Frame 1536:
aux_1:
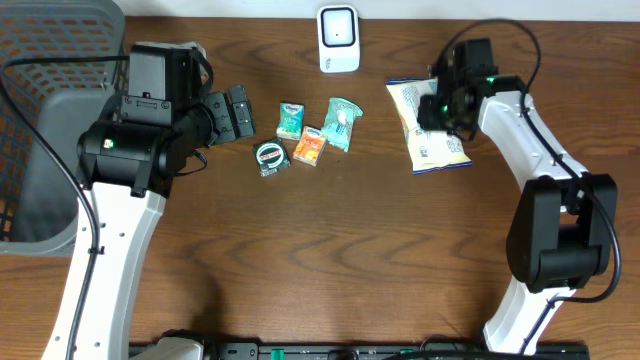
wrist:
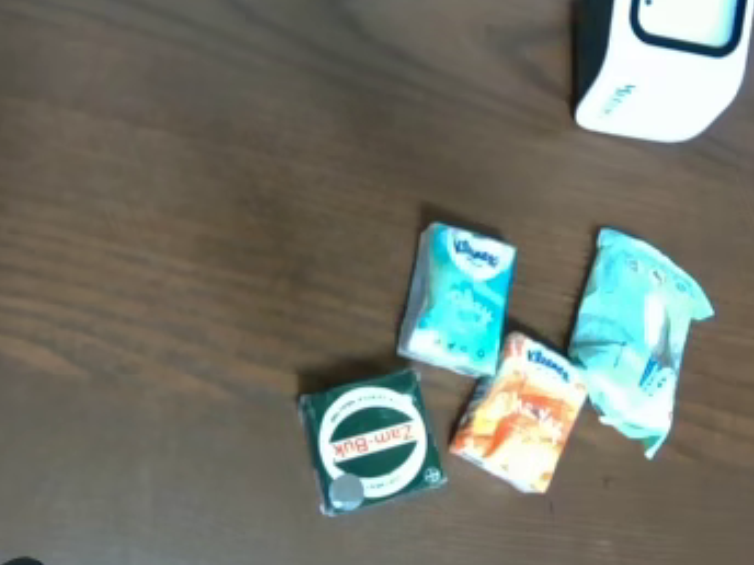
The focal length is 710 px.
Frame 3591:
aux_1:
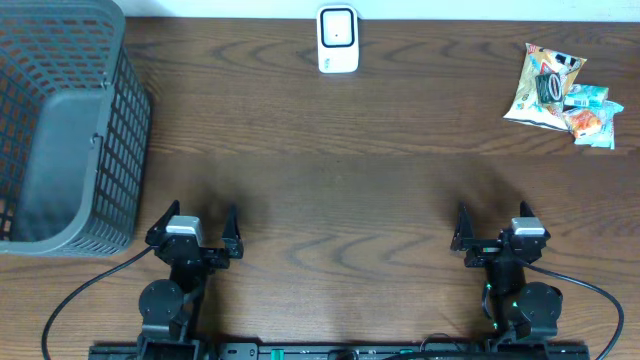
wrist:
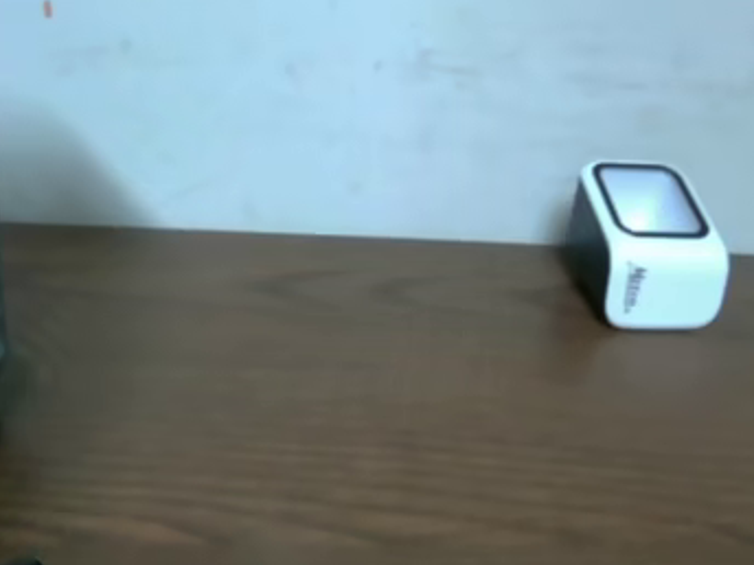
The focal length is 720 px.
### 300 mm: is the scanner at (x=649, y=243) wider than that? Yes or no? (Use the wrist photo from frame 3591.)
No

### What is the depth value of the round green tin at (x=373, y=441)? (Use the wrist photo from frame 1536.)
Roughly 362 mm from the viewpoint.

